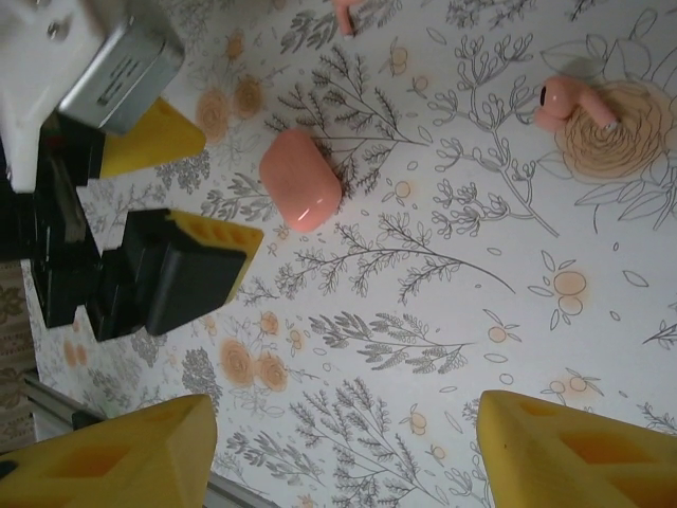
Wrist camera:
what length is the pink case seen at 302,184
Answer in a sentence. -> The span of the pink case seen at 302,184 along its longest direction is 5.8 cm.
Which of the earbud seen at 563,92 and the pink case seen at 302,184 is the camera farther from? Answer in a sentence. -> Between the earbud seen at 563,92 and the pink case seen at 302,184, the more distant from the lens is the pink case.
